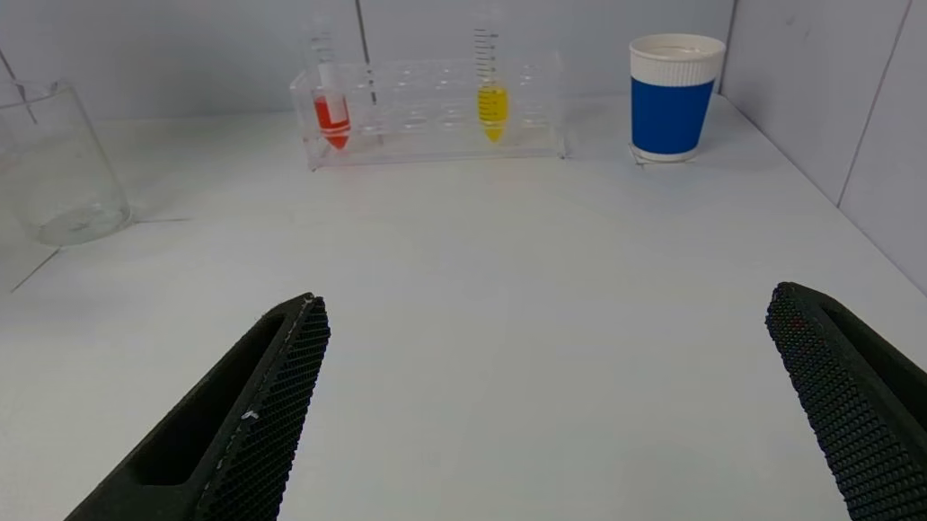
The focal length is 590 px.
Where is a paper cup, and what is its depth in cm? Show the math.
Location: (675, 59)
Endpoints: (631, 97), (710, 97)
Span in pixels = 710 - 631 = 79 px
Real span ≈ 6.3 cm
Distance from the camera = focal length * real span / span in pixels = 590 * 6.3 / 79 = 47.1 cm
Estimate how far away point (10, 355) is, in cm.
34.2
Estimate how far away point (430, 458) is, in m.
0.27
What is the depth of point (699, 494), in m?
0.25
